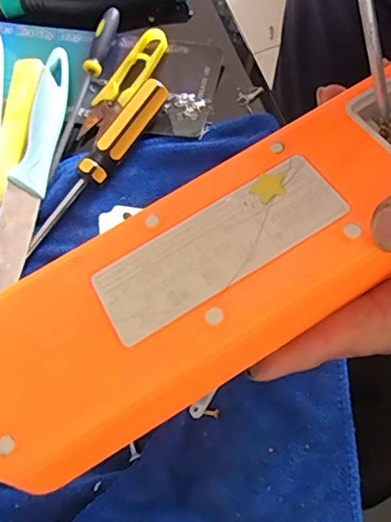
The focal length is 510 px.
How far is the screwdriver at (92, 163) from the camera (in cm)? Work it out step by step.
Edges: (166, 86), (26, 258)
Physical span across the line of sight ≈ 13.3 cm
Span in the image = √((166 − 26)² + (258 − 86)²) = 222 px
Depth = focal length × physical span / span in the image = 510 × 13.3 / 222 = 30.6 cm
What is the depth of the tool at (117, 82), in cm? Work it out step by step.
Edges: (162, 30), (79, 139)
Physical span across the line of sight ≈ 9.2 cm
Span in the image = √((162 − 79)² + (139 − 30)²) = 137 px
Depth = focal length × physical span / span in the image = 510 × 9.2 / 137 = 34.2 cm
